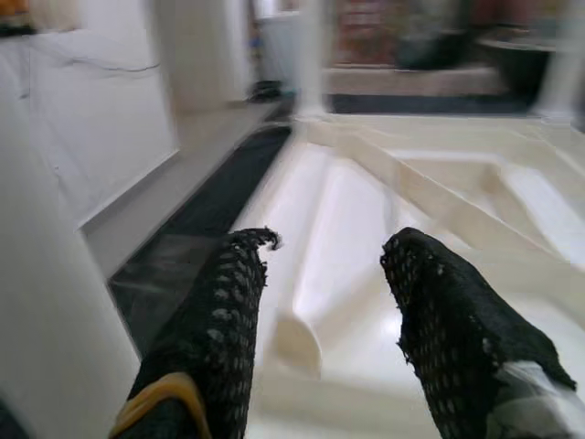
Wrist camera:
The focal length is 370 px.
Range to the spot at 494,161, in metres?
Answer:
0.344
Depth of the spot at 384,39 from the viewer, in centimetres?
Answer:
100.2
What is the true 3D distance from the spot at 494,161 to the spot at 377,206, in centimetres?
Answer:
12.7
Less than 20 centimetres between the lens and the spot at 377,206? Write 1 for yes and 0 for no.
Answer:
0
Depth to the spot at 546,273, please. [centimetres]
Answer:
21.9
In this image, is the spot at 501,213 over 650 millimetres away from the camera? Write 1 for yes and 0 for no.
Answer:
0
